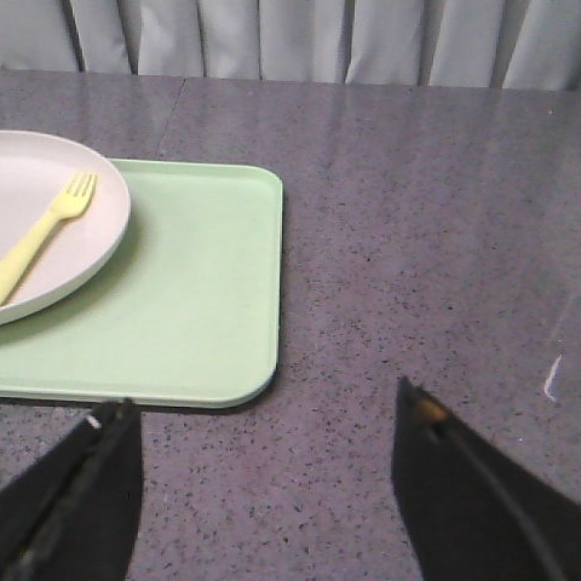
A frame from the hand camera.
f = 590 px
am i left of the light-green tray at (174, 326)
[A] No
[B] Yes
[A] No

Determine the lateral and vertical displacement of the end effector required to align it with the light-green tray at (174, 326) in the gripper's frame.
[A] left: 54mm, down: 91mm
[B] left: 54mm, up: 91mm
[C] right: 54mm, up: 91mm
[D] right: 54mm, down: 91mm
[A] left: 54mm, down: 91mm

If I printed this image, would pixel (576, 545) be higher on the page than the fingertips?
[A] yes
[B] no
[B] no

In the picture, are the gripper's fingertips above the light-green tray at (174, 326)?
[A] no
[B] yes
[A] no

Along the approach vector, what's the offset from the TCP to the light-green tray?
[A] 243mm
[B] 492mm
[A] 243mm

